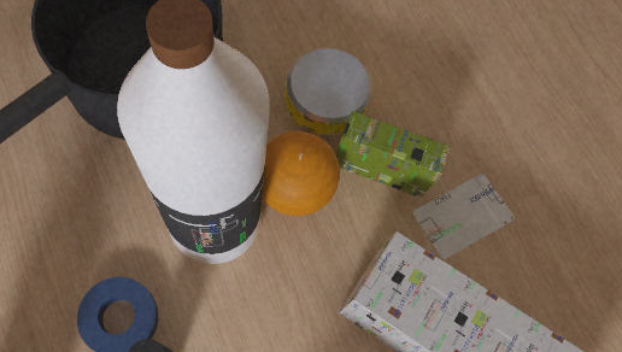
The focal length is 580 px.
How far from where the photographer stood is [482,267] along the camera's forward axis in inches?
21.96

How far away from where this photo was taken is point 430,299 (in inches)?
18.32

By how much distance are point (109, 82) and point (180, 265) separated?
20.7 centimetres

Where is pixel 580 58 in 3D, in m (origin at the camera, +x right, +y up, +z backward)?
(0.289, 0.127, -0.653)

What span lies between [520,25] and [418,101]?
6.08 inches

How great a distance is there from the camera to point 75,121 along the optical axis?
566mm

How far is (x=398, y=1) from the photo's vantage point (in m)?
0.657

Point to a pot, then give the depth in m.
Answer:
[78,42], 0.593 m

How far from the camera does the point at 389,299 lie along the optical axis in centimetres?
46.2

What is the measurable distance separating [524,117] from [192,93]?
0.440 meters

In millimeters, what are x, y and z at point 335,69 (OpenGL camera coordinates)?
(24, 106, -577)

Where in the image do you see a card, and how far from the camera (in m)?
[463, 216], 0.573 m

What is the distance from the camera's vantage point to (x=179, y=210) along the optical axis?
0.383 metres

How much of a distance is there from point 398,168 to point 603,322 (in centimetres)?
23.4

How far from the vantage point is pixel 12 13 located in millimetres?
602

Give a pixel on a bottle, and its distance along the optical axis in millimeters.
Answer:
(198,130), 296 millimeters

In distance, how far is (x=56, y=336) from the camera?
49.2cm
